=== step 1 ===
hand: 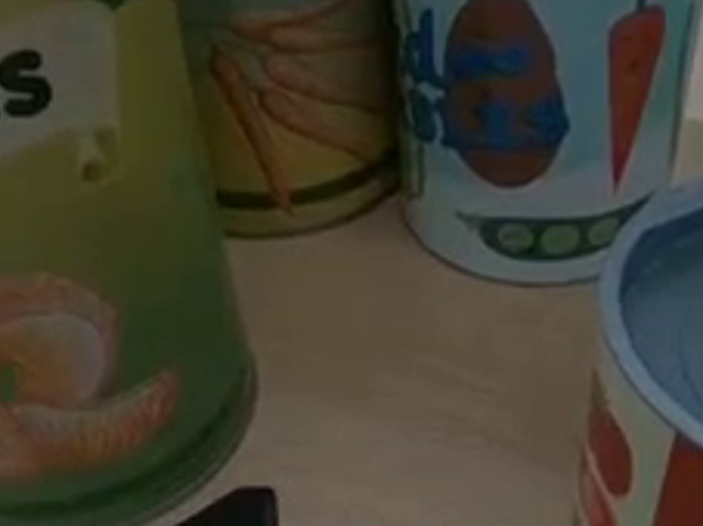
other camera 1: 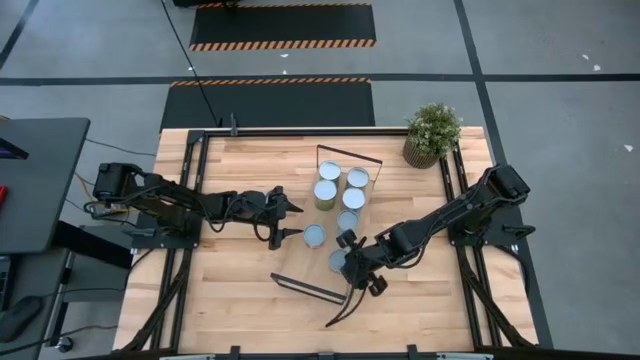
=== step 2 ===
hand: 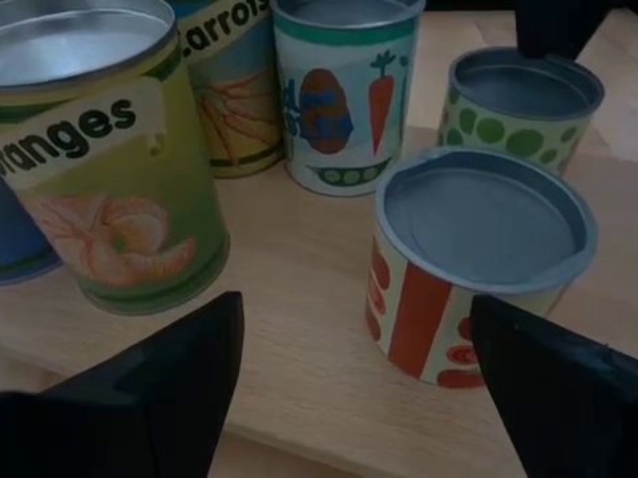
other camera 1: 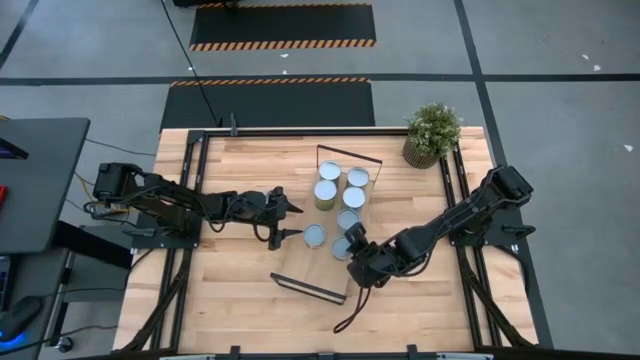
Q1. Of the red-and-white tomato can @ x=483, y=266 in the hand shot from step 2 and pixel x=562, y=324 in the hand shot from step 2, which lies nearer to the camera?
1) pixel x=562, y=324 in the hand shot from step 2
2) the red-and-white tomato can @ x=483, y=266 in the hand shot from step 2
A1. 2

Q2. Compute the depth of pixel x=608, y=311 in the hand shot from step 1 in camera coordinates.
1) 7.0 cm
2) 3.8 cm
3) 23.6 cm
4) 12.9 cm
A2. 4

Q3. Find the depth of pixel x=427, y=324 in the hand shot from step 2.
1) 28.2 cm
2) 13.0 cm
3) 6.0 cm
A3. 2

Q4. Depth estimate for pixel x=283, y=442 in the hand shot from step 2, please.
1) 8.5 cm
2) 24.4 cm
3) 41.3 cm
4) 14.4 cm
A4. 4

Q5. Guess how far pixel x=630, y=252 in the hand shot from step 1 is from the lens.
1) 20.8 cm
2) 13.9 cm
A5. 2

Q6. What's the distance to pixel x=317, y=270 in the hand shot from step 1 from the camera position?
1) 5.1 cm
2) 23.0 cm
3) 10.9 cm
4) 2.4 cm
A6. 2

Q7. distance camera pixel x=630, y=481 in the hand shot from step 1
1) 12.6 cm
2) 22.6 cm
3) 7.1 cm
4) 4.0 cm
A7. 1

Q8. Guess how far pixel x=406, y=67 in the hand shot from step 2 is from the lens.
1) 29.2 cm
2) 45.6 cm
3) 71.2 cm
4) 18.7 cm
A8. 4

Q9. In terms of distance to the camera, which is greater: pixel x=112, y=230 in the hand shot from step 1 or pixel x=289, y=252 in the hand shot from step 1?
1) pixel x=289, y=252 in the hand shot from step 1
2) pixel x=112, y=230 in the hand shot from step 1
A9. 1

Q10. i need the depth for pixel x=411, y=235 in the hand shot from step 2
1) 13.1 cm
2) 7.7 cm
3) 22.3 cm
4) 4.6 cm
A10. 1

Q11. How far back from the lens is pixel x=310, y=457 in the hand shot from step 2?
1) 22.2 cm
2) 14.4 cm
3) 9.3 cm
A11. 2

